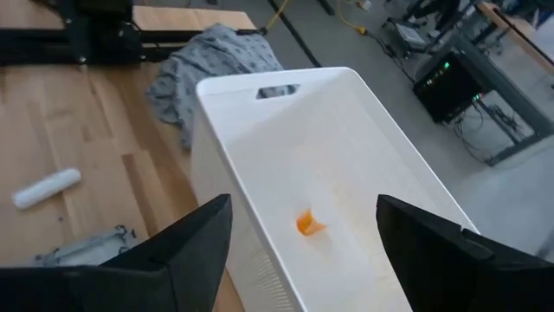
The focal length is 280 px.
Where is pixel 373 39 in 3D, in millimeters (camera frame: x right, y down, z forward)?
(1056, -1364, 3262)

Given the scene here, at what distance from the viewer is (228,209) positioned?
10.0 cm

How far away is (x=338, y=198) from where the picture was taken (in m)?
0.583

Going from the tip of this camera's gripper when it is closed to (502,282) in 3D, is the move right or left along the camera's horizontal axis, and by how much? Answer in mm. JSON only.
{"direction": "right", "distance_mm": 31}

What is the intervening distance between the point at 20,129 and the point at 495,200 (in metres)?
3.082

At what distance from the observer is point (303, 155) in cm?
62.6

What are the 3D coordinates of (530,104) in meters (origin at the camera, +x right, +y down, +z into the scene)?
(2.110, -0.445, 2.373)

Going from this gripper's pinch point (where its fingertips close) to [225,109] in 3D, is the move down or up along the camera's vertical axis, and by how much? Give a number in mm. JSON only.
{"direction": "up", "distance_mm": 86}

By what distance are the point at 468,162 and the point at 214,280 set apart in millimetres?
3101

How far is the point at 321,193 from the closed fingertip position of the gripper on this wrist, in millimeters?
494

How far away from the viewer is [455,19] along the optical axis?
3.136 metres

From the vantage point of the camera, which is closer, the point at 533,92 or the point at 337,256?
the point at 337,256

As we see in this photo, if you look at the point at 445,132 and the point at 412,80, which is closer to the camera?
the point at 445,132

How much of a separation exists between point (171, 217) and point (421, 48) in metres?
3.565

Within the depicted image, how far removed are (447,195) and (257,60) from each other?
43.5cm

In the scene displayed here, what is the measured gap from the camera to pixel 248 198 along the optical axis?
0.914ft

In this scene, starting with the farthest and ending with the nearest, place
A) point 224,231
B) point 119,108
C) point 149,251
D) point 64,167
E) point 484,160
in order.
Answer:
point 484,160, point 119,108, point 64,167, point 224,231, point 149,251

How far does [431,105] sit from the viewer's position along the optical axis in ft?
9.274

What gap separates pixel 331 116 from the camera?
1.795 feet

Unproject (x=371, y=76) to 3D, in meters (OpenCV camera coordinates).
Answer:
(0.882, -0.792, 2.785)

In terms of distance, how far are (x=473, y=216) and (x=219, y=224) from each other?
8.704ft

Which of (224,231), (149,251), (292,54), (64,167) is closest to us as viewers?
(149,251)

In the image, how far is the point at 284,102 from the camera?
0.474 metres

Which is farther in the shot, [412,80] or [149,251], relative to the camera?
[412,80]

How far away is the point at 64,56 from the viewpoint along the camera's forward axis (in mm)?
513

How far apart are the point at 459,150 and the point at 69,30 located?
301.1cm

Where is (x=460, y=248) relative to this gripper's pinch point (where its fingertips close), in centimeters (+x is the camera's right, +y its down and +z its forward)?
(3.1, 0.3, -4.5)
